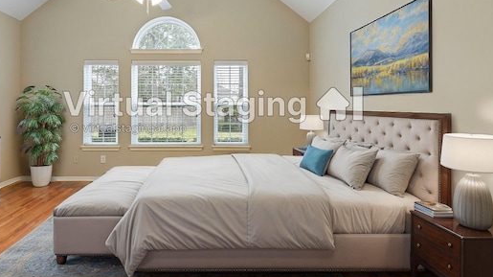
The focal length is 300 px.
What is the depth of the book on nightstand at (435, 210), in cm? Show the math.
Edge pixels: (413, 207), (453, 212)
Actual span: about 27.0 cm
Apparent span = sqrt((453 - 413)^2 + (212 - 207)^2) = 40 px
Depth = focal length * actual span / apparent span = 300 * 27.0 / 40 = 202.5 cm
